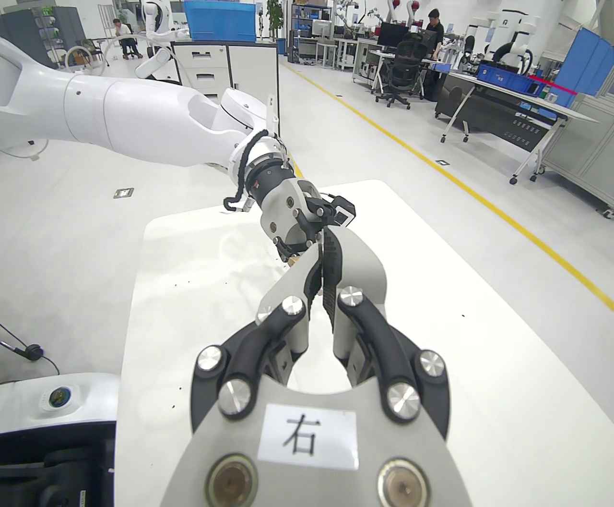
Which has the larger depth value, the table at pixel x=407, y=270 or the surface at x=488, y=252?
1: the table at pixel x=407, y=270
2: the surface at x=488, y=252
2
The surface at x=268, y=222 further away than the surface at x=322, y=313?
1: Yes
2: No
2
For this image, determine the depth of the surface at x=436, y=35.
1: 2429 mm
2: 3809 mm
2
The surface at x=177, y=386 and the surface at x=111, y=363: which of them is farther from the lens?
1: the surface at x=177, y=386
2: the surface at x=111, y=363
2
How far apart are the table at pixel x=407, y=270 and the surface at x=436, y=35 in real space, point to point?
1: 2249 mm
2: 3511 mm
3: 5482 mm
3
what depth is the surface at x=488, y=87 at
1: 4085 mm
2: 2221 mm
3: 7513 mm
2
